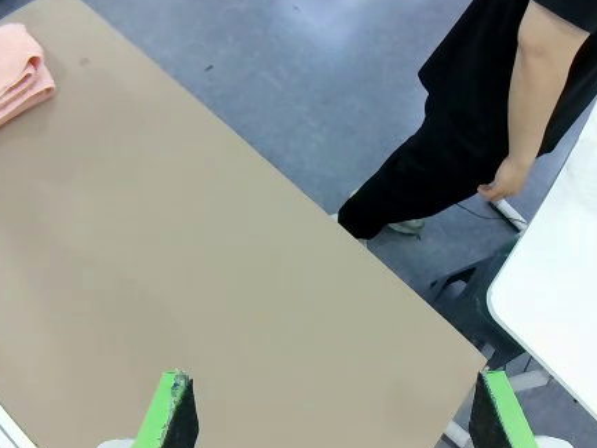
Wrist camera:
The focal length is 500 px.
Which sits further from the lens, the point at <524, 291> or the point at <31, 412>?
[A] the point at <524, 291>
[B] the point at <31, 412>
A
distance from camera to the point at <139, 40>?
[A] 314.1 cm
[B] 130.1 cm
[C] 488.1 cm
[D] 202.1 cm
D
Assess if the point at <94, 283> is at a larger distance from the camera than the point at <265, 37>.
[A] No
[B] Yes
A
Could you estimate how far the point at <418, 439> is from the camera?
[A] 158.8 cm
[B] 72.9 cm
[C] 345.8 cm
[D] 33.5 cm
B
